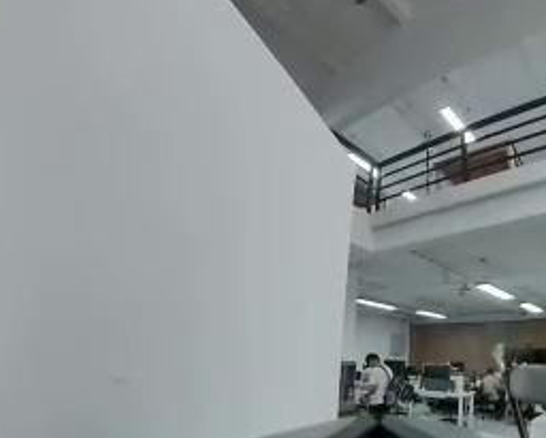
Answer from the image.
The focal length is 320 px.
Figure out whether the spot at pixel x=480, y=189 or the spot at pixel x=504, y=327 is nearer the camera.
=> The spot at pixel x=480, y=189.
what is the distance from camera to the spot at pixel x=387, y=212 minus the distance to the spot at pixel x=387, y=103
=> About -1.31 meters.
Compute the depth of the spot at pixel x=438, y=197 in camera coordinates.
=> About 2.95 meters.
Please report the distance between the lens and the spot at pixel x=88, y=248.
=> About 0.85 meters.
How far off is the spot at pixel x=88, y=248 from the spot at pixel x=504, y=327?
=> About 6.41 meters.
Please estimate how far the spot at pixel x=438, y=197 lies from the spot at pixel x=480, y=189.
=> About 0.47 meters.
